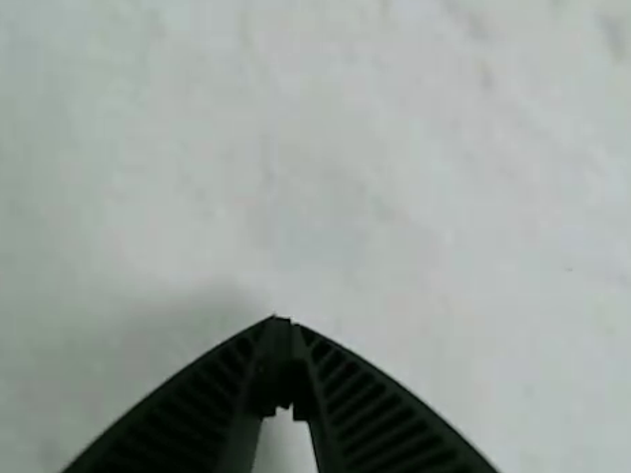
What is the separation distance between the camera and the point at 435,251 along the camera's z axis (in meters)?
0.142

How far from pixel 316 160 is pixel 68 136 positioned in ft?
0.207

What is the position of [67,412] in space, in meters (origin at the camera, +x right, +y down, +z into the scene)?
(-0.058, 0.041, 0.145)

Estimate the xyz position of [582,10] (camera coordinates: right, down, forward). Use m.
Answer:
(0.064, -0.054, 0.148)

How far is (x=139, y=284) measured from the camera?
149 millimetres

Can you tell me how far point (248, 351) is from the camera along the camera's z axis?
4.79 inches

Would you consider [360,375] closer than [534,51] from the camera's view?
Yes

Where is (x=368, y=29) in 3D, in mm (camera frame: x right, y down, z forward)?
(13, -51, 153)

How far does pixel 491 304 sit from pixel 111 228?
0.304 ft

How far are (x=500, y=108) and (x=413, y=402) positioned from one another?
78 millimetres

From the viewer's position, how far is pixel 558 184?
14.2cm

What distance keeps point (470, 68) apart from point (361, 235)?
4.8 centimetres

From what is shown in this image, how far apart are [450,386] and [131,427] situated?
72 mm

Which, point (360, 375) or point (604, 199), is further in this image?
point (604, 199)

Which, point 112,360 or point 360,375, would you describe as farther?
point 112,360

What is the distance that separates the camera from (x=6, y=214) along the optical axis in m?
0.155

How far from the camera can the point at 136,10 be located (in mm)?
161

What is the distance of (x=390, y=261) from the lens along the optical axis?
0.470 ft

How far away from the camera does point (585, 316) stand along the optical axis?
137mm

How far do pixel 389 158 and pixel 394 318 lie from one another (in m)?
0.038

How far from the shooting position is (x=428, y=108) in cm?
14.8
